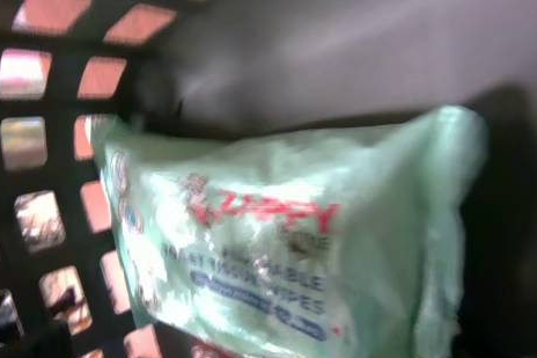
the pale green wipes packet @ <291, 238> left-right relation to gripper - Right
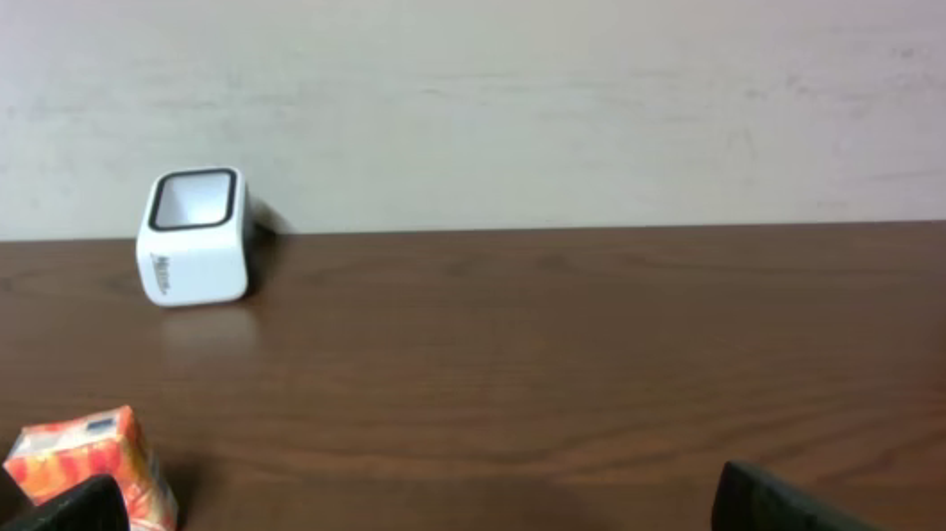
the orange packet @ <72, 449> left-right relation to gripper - Left
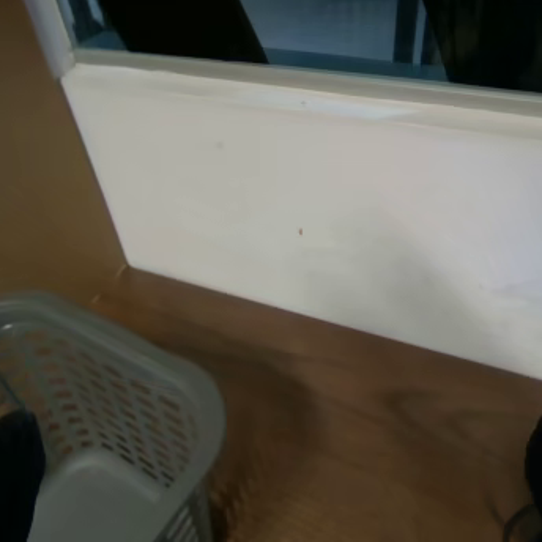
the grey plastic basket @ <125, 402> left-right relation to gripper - Left
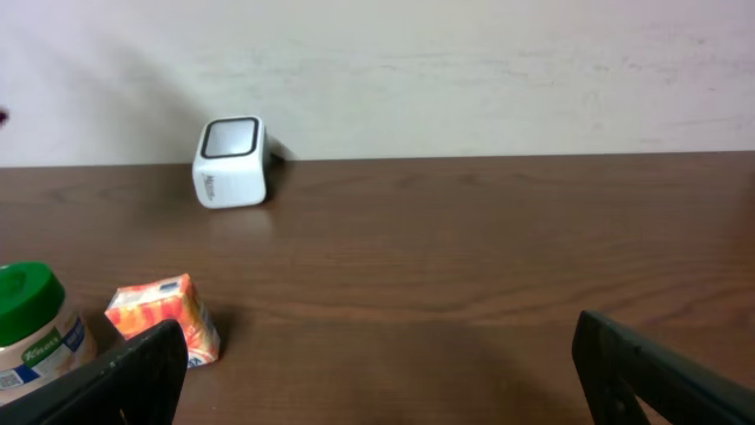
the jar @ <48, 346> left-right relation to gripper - Left
